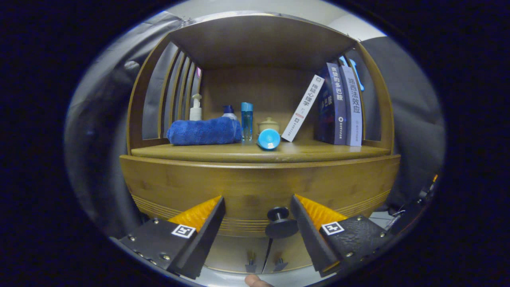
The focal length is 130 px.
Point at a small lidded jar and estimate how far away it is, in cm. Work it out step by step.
Pixel: (268, 124)
Edges: (257, 125), (278, 124)
Size in pixels = sqrt((278 - 257)**2 + (125 - 124)**2) = 21 px
Real size ~ 6.5 cm
Depth = focal length * real size / size in pixels = 130 * 6.5 / 21 = 40.2 cm
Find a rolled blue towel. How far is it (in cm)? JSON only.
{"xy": [204, 131], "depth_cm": 25.1}
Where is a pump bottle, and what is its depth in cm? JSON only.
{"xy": [195, 108], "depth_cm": 38.8}
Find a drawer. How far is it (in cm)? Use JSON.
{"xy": [259, 187], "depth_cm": 14.9}
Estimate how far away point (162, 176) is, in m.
0.145
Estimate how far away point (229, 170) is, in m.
0.144
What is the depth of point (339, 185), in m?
0.154
